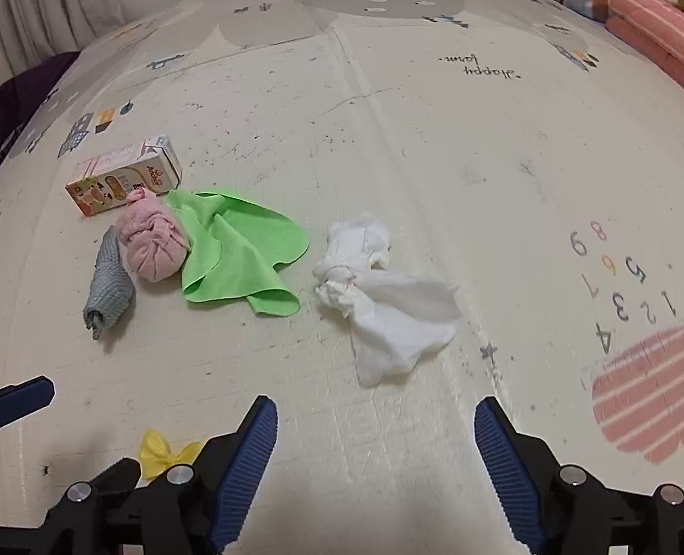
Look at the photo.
From the surface at (321, 288) to the surface at (420, 233) it is 0.094 m.
The segment joining the surface at (585, 499) and the surface at (500, 281) has a length of 0.212 m.
Relative to the camera, the surface at (128, 456) sits at a depth of 0.206 m.
Relative to the camera, the surface at (321, 288) sits at a depth of 0.237 m.
The distance between the lens and the surface at (500, 281) is 0.253 m.
Along the camera's viewing axis, the surface at (585, 499) is 0.056 m out.
